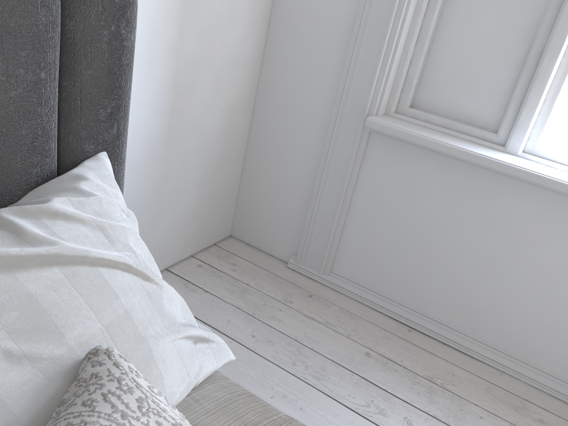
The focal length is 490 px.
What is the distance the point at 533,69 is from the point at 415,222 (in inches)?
28.2

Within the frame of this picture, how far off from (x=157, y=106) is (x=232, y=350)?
0.92 metres

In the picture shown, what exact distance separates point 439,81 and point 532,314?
39.1 inches

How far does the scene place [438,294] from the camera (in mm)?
2088

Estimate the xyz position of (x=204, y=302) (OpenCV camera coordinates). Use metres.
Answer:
(-0.32, 0.37, 2.01)

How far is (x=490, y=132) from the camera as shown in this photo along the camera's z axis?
1.92 meters

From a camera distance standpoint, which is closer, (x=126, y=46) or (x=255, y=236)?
(x=126, y=46)

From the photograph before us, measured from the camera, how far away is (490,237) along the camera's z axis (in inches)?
75.6

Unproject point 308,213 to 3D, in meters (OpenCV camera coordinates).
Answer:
(0.11, 0.01, 2.27)

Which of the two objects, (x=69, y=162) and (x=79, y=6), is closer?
(x=79, y=6)

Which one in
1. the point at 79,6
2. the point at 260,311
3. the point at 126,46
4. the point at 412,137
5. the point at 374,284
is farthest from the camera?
the point at 374,284

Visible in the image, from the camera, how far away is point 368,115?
6.63ft

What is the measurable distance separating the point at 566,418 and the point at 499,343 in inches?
13.3

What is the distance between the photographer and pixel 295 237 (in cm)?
238

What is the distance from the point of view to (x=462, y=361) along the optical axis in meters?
2.01

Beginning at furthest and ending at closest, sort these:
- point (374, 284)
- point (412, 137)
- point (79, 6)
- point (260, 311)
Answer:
point (374, 284) → point (260, 311) → point (412, 137) → point (79, 6)

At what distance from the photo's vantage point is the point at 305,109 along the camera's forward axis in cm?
217

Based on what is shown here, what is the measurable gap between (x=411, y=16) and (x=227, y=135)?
35.5 inches

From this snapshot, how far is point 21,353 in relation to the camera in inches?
24.8

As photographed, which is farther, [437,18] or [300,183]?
[300,183]

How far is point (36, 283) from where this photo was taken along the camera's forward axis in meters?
0.68

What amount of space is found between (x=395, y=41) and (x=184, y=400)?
1556 mm

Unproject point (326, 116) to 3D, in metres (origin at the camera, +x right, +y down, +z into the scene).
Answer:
(0.18, -0.41, 2.13)
